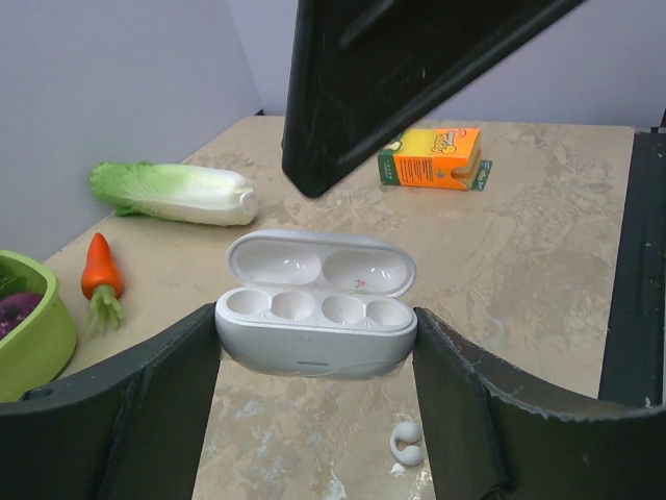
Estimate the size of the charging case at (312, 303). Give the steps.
Physical size ~ 6.3 cm
Edge pixels: (220, 297), (412, 311)
Apparent size = sqrt((412 - 220)**2 + (311 - 297)**2) = 193 px
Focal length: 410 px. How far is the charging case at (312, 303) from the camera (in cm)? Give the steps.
Distance = focal length * physical size / apparent size = 410 * 6.3 / 193 = 13.4 cm
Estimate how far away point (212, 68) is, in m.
0.785
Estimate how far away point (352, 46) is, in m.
0.090
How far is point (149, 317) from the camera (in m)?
0.449
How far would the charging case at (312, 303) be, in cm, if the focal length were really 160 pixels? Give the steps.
Distance = focal length * physical size / apparent size = 160 * 6.3 / 193 = 5.2 cm
